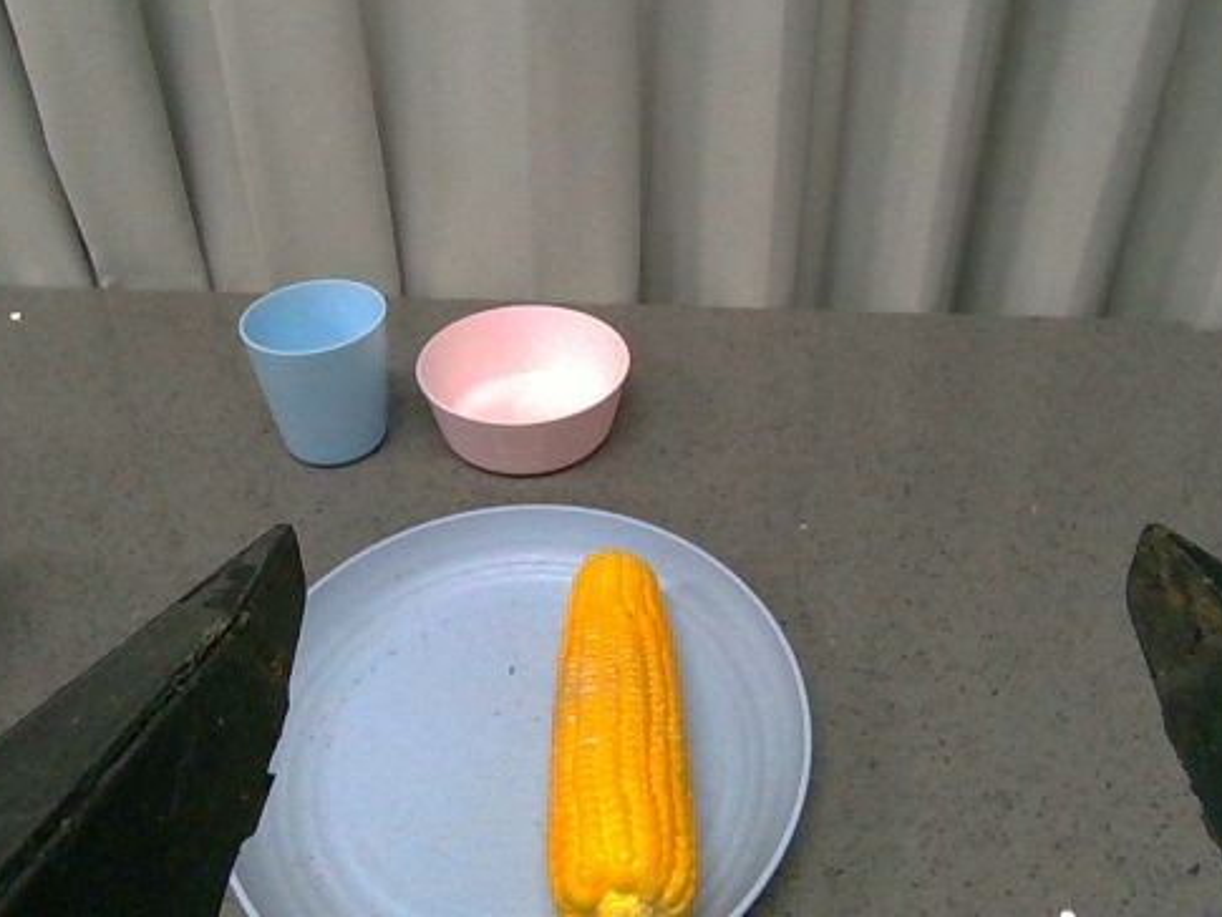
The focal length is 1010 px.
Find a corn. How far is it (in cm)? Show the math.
Position in the image: (618, 726)
Edges: (553, 733), (684, 733)
Span in pixels = 684 - 553 = 131 px
Physical span: about 4.7 cm
Distance = focal length * physical span / span in pixels = 1010 * 4.7 / 131 = 36.2 cm
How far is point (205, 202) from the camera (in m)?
0.709
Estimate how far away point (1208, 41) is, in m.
0.629
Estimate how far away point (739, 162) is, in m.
0.665
